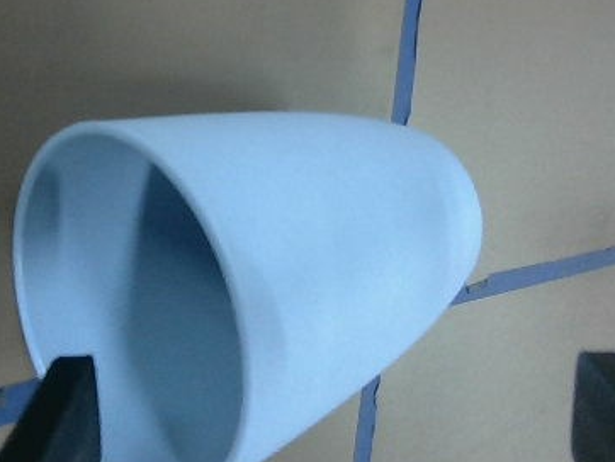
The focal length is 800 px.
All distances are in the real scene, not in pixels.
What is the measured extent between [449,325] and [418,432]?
4.4cm

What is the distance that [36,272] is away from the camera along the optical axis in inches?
7.35

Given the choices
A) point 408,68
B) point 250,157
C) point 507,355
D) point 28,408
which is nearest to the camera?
point 28,408

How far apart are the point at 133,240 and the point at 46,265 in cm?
2.4

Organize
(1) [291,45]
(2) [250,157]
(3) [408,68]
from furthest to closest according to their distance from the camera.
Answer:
(3) [408,68]
(1) [291,45]
(2) [250,157]

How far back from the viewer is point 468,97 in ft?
0.989

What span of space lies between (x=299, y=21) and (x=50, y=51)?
0.265 feet

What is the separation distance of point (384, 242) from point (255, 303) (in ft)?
0.150

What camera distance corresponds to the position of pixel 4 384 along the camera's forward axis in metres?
0.193

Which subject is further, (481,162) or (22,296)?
(481,162)

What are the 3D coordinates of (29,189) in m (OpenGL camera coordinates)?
(-0.063, 0.009, -0.178)

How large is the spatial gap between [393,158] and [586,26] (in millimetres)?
202

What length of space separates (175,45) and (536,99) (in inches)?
7.28

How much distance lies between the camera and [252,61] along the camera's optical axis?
0.224 metres

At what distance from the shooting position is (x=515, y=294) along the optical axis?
35.9cm

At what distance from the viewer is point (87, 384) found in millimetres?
138

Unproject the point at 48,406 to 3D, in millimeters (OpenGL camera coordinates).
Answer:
(-40, -27, -124)

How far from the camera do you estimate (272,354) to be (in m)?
0.145

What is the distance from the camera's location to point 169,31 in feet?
0.665

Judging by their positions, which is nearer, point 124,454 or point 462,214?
point 124,454

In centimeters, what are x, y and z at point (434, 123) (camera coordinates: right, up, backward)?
(4.6, 4.0, -29.0)

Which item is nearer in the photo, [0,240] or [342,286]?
[342,286]

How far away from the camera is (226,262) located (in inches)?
5.48
